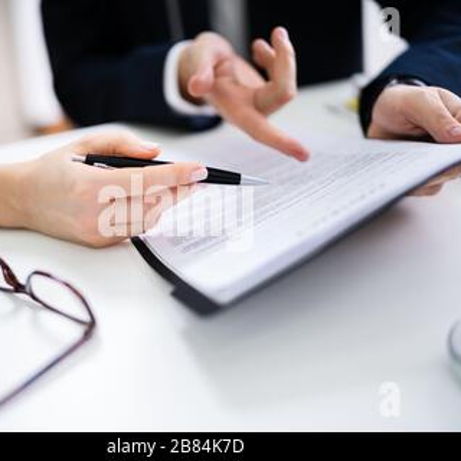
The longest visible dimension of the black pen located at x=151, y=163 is 146 millimetres.
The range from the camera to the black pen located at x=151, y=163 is 452 millimetres.
